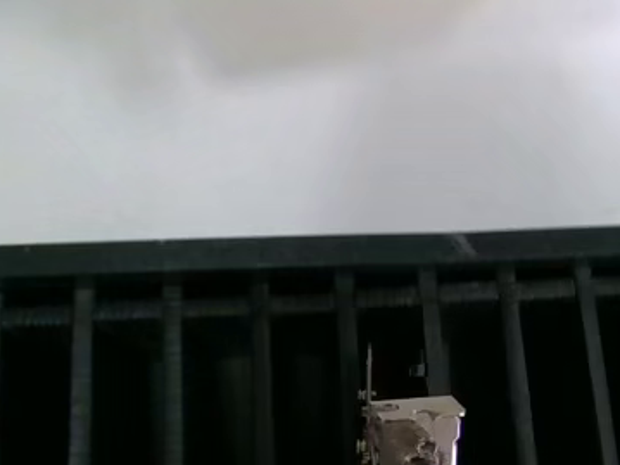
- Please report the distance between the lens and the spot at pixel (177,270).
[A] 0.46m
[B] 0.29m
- B
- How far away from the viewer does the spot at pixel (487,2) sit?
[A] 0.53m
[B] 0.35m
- A
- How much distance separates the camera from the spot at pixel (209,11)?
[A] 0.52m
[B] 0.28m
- A
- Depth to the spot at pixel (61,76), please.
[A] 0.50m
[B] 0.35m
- A
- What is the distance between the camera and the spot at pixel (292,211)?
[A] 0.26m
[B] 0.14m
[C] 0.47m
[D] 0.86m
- C
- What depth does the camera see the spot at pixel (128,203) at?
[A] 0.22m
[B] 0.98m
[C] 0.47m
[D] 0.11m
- C
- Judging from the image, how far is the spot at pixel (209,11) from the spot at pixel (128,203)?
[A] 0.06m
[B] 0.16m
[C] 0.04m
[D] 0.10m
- B
